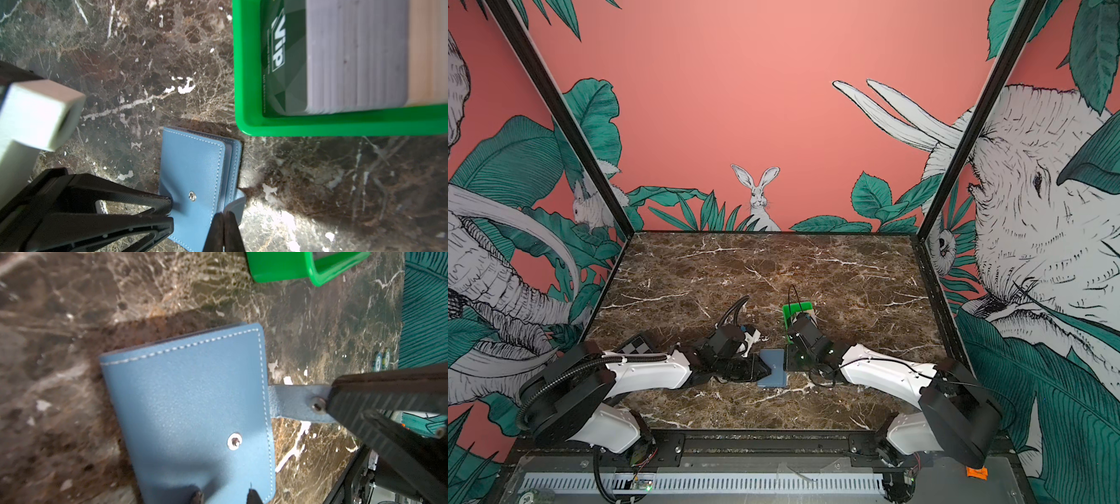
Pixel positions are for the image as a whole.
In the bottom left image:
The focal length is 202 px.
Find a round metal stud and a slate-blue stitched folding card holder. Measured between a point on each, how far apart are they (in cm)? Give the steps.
Round metal stud: at (233, 442), depth ≈ 10.1 cm
Slate-blue stitched folding card holder: at (190, 404), depth ≈ 8.3 cm
Offset across the image ≈ 2.7 cm
Depth offset = 10.1 − 8.3 = 1.8 cm
Total distance = √(offset across the image² + depth offset²) = √(2.7² + 1.8²) = 3.2 cm
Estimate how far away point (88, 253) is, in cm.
7.0
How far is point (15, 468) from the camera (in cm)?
6.3
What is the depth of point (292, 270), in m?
0.096
